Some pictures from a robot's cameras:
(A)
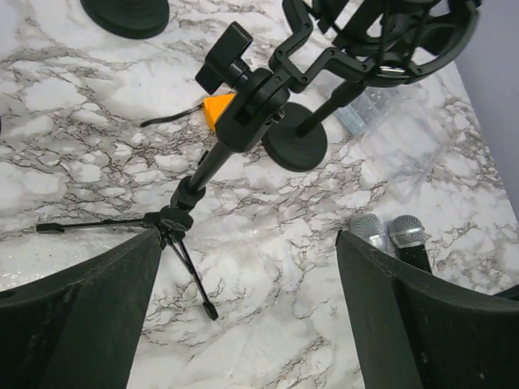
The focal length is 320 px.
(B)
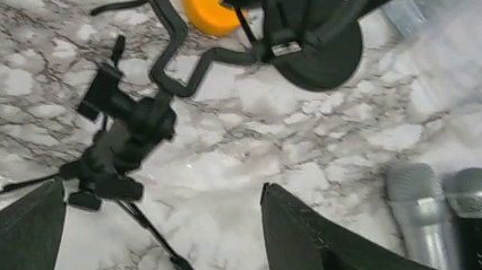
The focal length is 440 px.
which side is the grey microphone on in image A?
right
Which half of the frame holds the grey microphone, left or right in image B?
right
